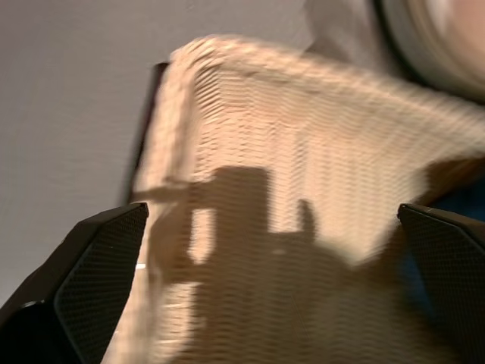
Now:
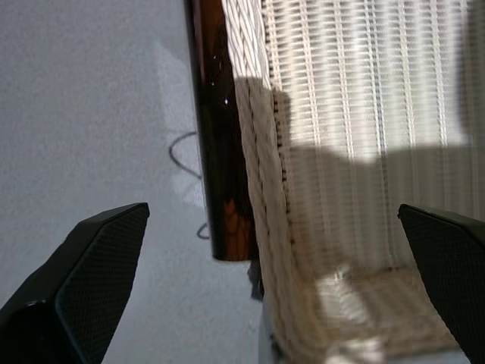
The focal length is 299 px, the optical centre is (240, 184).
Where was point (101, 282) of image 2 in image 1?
on the gripper
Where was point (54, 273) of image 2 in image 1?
on the gripper
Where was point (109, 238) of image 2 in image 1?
on the gripper
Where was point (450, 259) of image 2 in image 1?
on the gripper
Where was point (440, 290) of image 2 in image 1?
on the gripper
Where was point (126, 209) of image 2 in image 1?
on the gripper
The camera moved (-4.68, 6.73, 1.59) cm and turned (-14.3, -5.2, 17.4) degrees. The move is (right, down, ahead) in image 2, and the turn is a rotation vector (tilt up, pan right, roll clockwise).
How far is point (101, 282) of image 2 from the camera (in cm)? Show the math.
Match in image 1: it moves with the camera, so can't triangulate
Depth by eye: about 8.0 cm
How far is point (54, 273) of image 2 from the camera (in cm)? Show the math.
Match in image 1: it moves with the camera, so can't triangulate
Depth by eye: about 6.7 cm
